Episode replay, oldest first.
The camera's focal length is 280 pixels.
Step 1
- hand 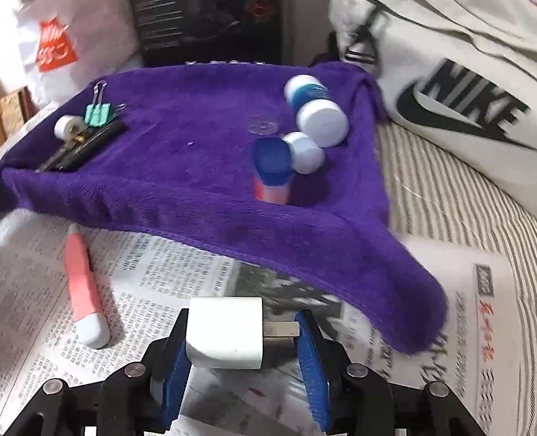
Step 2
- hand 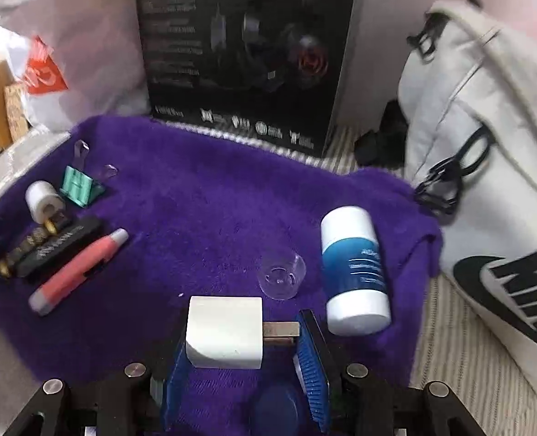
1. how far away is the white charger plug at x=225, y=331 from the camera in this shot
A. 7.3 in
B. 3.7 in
B.
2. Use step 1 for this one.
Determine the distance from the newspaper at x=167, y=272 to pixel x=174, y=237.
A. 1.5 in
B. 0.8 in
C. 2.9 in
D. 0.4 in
B.
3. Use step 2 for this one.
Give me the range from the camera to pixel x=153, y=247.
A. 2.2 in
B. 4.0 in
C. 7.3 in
C.
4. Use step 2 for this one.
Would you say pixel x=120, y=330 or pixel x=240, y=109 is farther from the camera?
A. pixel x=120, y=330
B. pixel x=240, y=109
B.
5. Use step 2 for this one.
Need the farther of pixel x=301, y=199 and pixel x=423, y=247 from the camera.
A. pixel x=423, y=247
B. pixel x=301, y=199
B.
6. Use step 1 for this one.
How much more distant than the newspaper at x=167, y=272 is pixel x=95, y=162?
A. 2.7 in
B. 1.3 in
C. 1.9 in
A.
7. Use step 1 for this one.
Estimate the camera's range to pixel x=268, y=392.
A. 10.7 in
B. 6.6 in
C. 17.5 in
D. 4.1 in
D.
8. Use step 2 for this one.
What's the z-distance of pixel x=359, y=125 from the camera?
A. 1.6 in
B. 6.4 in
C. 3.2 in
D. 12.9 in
D.
